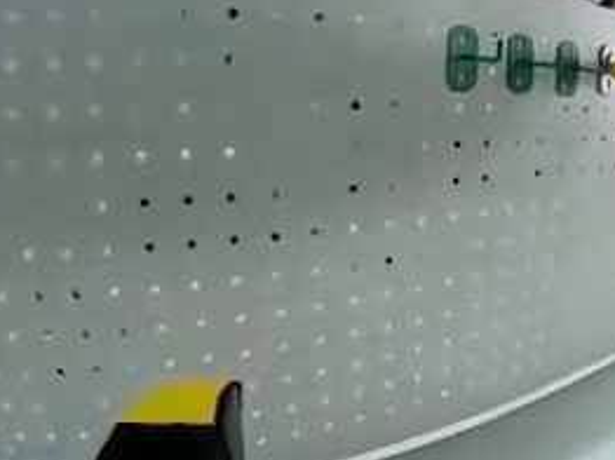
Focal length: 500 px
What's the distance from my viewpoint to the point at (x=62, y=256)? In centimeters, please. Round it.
~27 centimeters

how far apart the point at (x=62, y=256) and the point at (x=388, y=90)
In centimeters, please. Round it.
~22 centimeters

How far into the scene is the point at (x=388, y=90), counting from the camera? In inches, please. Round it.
~12 inches

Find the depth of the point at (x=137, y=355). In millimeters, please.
~299 millimeters

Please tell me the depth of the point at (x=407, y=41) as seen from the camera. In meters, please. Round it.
~0.29 meters

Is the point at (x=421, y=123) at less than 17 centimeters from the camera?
No

